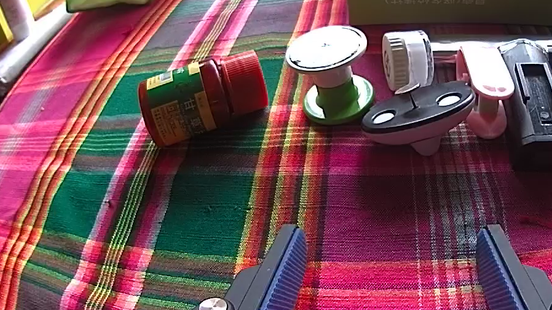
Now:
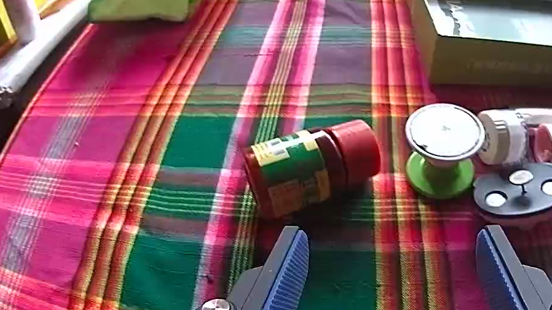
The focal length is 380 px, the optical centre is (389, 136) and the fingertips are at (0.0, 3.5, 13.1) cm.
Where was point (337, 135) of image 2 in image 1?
[222, 64]
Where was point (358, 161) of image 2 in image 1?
[240, 86]
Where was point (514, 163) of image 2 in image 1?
[421, 86]
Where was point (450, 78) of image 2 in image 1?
[373, 17]
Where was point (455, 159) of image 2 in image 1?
[324, 69]
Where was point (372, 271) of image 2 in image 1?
[246, 194]
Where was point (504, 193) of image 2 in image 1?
[395, 110]
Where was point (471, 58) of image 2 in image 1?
out of view
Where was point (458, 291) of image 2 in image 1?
[332, 217]
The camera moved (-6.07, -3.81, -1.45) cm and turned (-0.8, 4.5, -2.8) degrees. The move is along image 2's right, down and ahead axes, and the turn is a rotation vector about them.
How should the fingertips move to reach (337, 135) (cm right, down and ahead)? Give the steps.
In image 1: (222, 64)
Lens distortion: too large to triangulate
Depth by eye ≈ 15.9 cm
Right of the camera = (x - centre x) * depth / focal length = (337 - 389) * 15.9 / 380 = -2.2 cm
Down from the camera = (y - centre y) * depth / focal length = (135 - 136) * 15.9 / 380 = 0.0 cm
From the fingertips = (right, down, depth) - fingertips = (-2.2, 0.0, 15.9) - (0.0, 3.5, 13.1) = (-2.2, -3.5, 2.8) cm
If I closed now, would that point be between the fingertips? no
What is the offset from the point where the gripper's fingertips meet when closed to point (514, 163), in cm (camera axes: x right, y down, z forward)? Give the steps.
In image 1: (421, 86)
Lens distortion: small
With the camera's turn undone = (421, 86) rotated by (0.8, -4.5, 2.8) degrees = (394, 82)
Shift in x = 394 - 514 = -120 px
Pixels from centre = 394 - 389 = 5 px
Depth = (focal length * move right - pixels from centre * move ahead) / shift = (380 * (-6.07) - 5 * (-1.45)) / (-120) = (-2306.6 - (-7.25)) / (-120) = -2299.35 / (-120) = 19.2 cm
Right of the camera ≈ 6.6 cm
Down from the camera ≈ 1.4 cm
From the fingertips = (right, down, depth) - fingertips = (6.6, 1.4, 19.2) - (0.0, 3.5, 13.1) = (6.6, -2.1, 6.1) cm
If I closed now, would that point be between the fingertips? no
